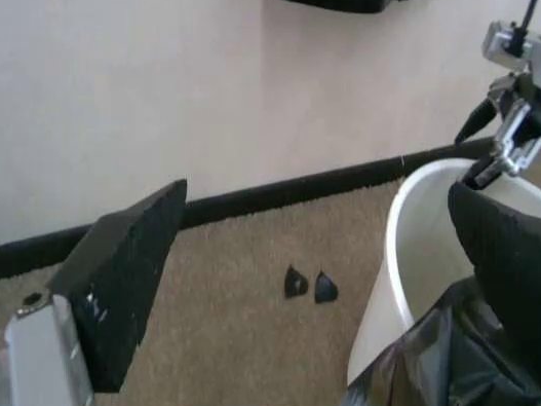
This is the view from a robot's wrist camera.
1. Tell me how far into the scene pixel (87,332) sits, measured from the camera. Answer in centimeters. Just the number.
7.4
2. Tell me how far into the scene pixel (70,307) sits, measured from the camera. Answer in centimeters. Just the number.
7.3
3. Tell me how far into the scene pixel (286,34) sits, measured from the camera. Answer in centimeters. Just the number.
47.7
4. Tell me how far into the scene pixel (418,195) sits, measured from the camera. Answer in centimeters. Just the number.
39.3
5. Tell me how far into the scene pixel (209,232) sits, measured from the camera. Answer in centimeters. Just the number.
64.4
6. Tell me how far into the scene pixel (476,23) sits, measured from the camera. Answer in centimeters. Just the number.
56.3
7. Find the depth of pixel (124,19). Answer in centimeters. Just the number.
40.5
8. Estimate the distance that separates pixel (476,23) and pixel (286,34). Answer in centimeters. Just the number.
36.0
